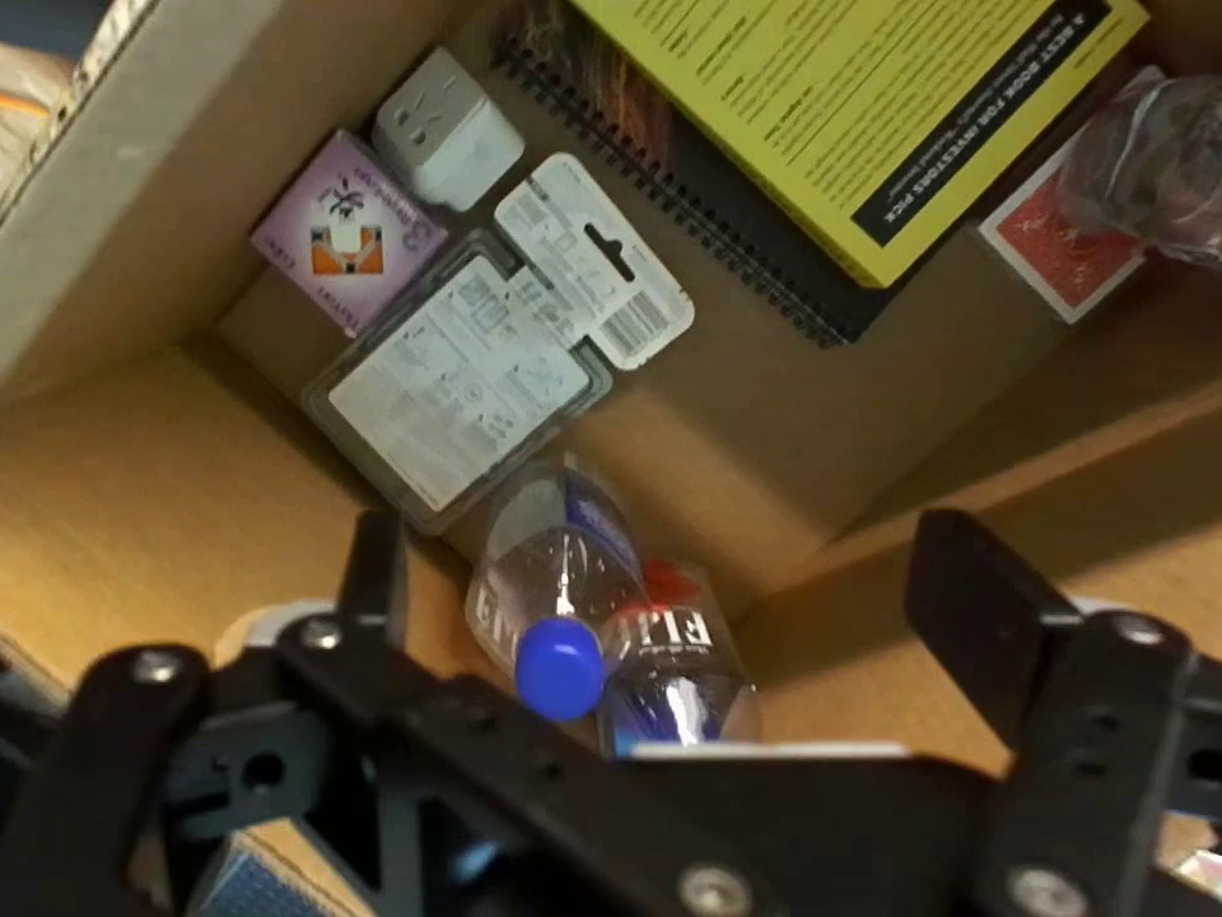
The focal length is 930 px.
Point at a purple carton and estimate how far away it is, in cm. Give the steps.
Pixel: (346, 237)
Endpoints: (294, 183), (405, 286)
Size in pixels = √((405 − 294)² + (286 − 183)²) = 151 px
Actual size ≈ 6.2 cm
Depth = focal length × actual size / size in pixels = 930 × 6.2 / 151 = 38.2 cm
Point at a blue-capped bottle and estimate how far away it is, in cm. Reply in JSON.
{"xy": [555, 575], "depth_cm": 34.5}
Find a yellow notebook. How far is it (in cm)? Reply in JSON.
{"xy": [872, 99], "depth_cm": 38.5}
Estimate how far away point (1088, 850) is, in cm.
7.3
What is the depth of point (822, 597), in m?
0.454
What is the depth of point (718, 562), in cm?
49.0
